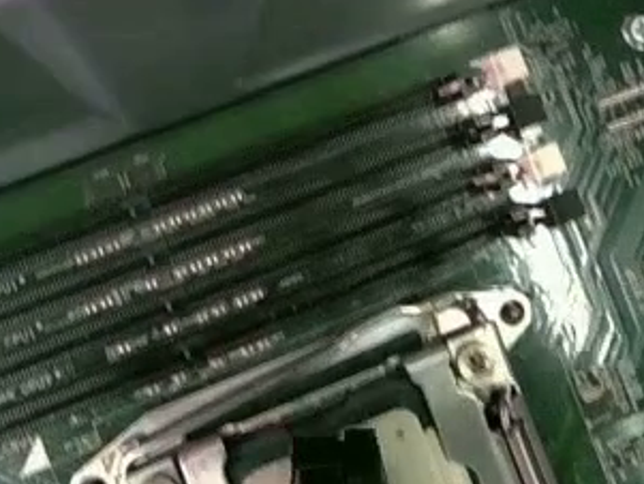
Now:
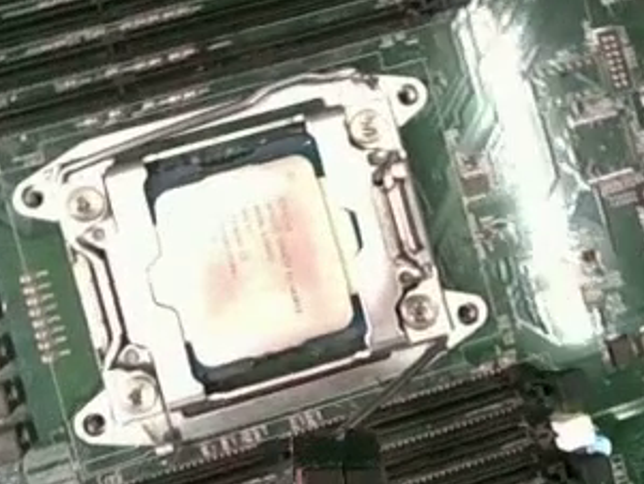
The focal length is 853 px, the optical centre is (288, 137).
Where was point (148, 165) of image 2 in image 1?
[227, 440]
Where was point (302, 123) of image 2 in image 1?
[400, 366]
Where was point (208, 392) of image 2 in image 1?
out of view
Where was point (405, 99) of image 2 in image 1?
[509, 318]
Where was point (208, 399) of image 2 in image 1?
out of view
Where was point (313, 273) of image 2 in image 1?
out of view
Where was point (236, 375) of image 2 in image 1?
out of view
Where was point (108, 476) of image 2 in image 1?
out of view
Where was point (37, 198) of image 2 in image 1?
out of view
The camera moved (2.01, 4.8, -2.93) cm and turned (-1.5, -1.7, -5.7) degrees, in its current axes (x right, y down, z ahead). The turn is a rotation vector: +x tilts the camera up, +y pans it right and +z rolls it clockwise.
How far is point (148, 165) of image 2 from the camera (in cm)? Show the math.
Same point in image 1: (227, 440)
Lens distortion: small
Without the rotation = (227, 440) rotated by (1.5, 1.7, 5.7) degrees = (224, 408)
Shift in y = 408 − 165 = 243 px
Pixels from centre = 408 − 137 = 271 px
Depth = (focal length × move down − pixels from centre × move ahead) ÷ shift = (853 × 4.8 − 271 × (-2.93)) ÷ 243 = (4094.4 − (-794.03)) ÷ 243 = 4888.43 ÷ 243 = 20.1 cm
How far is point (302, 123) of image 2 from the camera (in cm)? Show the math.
Same point in image 1: (400, 366)
Lens distortion: small
Without the rotation = (400, 366) rotated by (1.5, 1.7, 5.7) degrees = (403, 354)
Shift in y = 354 − 123 = 231 px
Pixels from centre = 354 − 137 = 217 px
Depth = (focal length × move down − pixels from centre × move ahead) ÷ shift = (853 × 4.8 − 217 × (-2.93)) ÷ 231 = (4094.4 − (-635.81)) ÷ 231 = 4730.21 ÷ 231 = 20.5 cm
